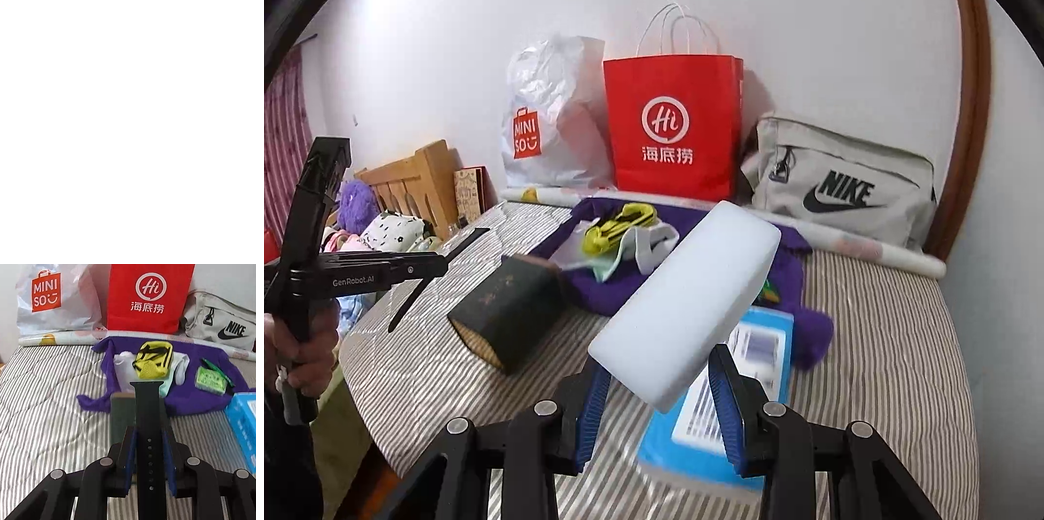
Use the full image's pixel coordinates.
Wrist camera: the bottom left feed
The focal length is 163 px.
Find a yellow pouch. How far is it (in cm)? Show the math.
Position in the image: (154, 361)
Endpoints: (134, 360), (171, 360)
Size in pixels = 171 - 134 = 37 px
Real size ≈ 7.6 cm
Distance from the camera = focal length · real size / size in pixels = 163 · 7.6 / 37 = 33.5 cm
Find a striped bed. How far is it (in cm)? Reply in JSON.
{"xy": [32, 417], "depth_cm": 23.2}
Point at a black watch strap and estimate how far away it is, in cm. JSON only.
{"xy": [148, 417], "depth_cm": 13.2}
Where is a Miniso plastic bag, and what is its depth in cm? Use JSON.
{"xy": [58, 284], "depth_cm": 27.5}
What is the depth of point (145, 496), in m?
0.093
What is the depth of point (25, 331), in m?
0.336
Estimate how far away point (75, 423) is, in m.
0.249
